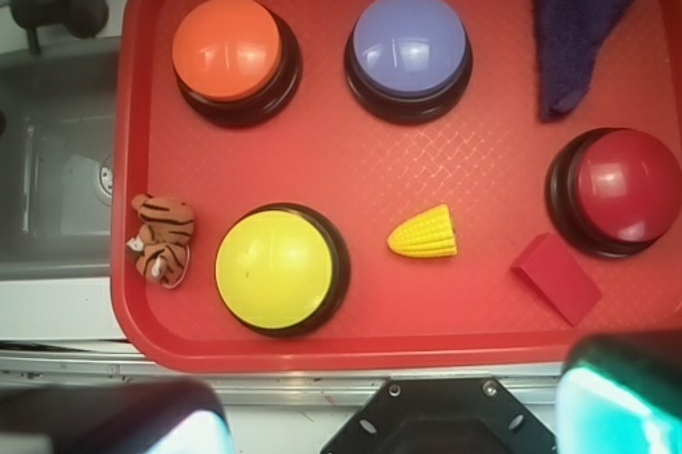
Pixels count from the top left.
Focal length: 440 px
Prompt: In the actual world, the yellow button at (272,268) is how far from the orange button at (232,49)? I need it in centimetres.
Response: 13.6

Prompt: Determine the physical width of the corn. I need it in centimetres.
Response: 2.9

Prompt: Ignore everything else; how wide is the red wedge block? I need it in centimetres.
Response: 3.2

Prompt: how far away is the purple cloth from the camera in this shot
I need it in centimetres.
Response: 29.3

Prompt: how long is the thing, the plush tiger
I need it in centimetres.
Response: 5.1

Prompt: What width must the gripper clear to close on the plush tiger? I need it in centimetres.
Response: 3.4

